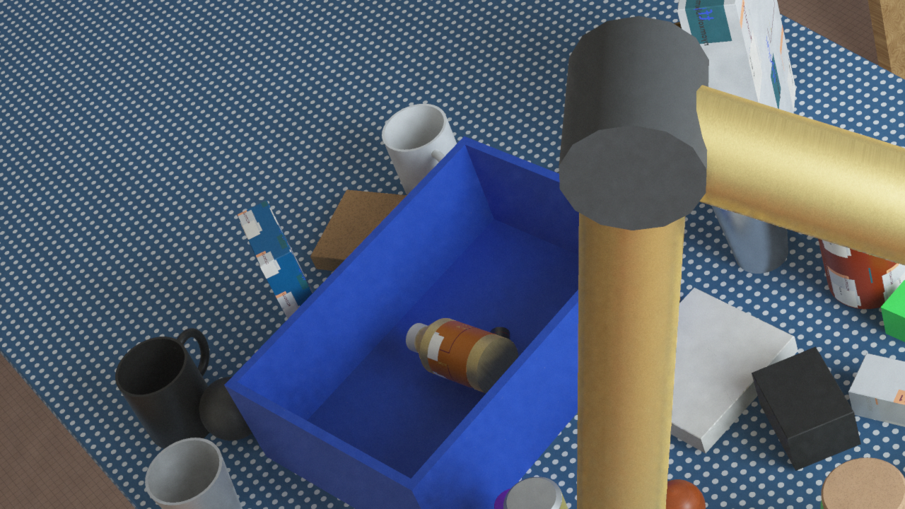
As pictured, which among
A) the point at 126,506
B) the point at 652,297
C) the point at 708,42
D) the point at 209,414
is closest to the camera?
the point at 652,297

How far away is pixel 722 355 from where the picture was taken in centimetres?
185.5

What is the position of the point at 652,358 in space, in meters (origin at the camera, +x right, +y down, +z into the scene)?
(0.132, 0.068, 1.249)

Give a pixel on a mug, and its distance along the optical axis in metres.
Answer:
(174, 401), 1.960 metres

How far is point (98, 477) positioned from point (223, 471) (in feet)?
4.895

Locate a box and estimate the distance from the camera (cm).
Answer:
(806, 408), 175.0 cm

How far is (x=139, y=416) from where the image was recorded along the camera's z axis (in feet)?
6.500

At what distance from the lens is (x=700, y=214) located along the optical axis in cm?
202.4

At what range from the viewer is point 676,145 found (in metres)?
1.076

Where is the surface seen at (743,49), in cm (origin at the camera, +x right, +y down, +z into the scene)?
(27.9, -19.6, 182.6)

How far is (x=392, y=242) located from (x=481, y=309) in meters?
0.122

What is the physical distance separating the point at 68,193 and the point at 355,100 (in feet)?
1.235

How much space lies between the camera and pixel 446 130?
6.929ft

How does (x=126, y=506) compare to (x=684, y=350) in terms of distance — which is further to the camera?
(x=126, y=506)

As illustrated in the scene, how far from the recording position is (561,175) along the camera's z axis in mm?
1103

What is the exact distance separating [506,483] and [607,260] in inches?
27.37

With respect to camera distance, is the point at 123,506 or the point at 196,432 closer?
the point at 196,432

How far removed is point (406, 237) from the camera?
2.001 m

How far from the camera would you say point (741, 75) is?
6.073 feet
